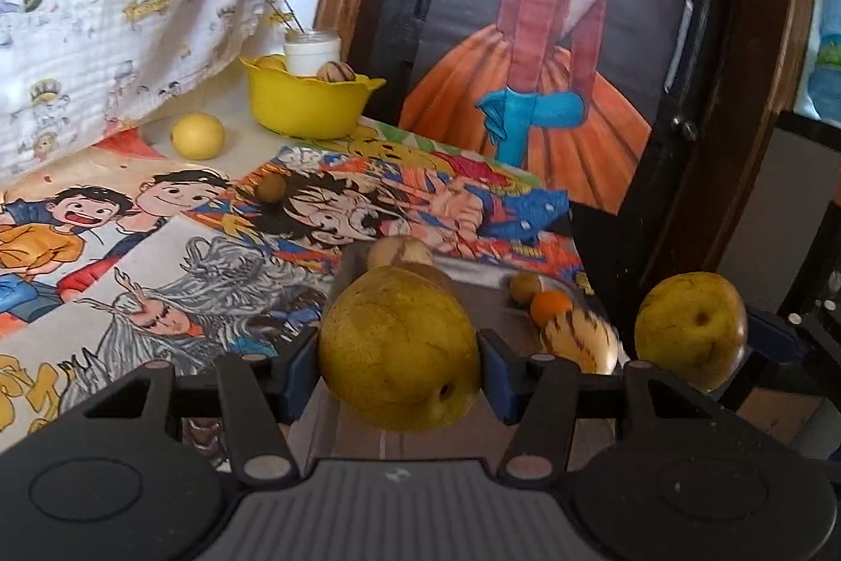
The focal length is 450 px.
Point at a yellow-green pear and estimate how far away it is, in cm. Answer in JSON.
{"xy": [397, 347], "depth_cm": 12.5}
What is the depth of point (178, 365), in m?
0.197
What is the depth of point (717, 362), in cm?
13.7
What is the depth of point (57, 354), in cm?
16.8
